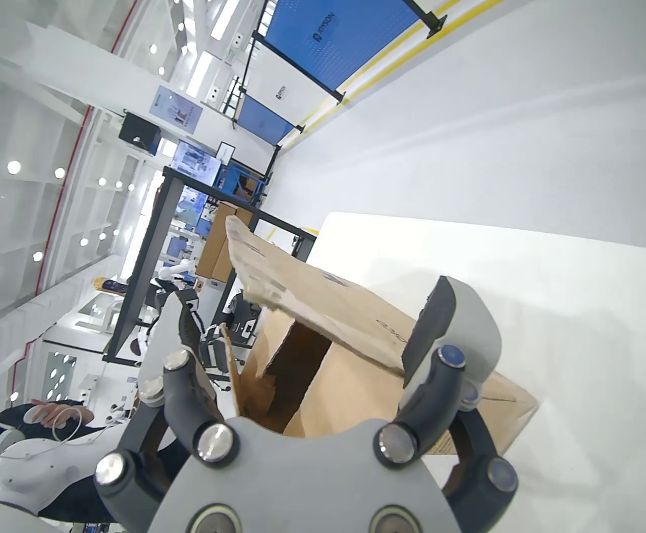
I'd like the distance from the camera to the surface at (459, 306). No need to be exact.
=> approx. 78 millimeters
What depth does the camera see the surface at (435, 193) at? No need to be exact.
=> approx. 1249 millimeters
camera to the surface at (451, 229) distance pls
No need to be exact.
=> approx. 346 millimeters
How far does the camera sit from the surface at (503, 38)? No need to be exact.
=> approx. 1144 millimeters
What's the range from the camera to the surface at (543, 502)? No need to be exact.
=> approx. 179 millimeters
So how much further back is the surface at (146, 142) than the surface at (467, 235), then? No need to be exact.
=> approx. 3507 millimeters
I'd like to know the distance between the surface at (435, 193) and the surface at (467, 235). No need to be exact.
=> approx. 1069 millimeters
